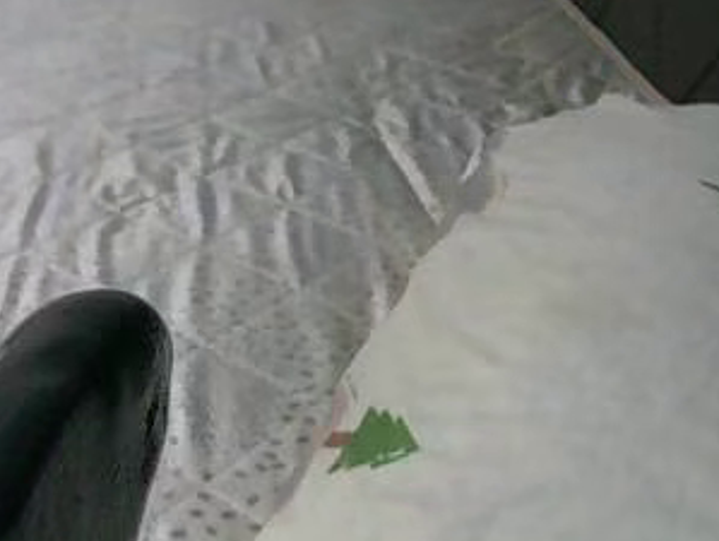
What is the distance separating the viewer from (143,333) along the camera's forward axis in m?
0.098

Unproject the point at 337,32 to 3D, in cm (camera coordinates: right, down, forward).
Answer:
(-2.6, -28.7, 119.1)

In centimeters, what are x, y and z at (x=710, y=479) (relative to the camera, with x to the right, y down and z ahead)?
(13.4, 8.0, 36.4)

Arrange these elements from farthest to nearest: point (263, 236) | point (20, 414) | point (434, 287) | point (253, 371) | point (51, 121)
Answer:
point (51, 121) > point (263, 236) > point (253, 371) > point (434, 287) > point (20, 414)

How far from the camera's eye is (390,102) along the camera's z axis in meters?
1.028

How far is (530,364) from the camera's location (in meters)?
0.428

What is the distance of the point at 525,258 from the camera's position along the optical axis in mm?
502

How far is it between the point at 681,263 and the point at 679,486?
0.145 metres

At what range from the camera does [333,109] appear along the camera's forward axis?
1012 millimetres

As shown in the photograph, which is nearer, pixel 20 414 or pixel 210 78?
pixel 20 414

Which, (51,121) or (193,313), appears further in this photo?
(51,121)

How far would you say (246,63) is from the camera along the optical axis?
1.104 m

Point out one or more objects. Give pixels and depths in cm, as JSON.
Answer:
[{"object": "pillow", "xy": [602, 484], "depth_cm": 37.0}]

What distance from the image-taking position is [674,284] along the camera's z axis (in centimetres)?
45.9

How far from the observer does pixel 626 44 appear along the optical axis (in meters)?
1.126

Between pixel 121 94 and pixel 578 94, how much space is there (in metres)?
0.483

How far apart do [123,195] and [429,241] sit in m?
0.266

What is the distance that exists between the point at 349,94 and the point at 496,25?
285 mm
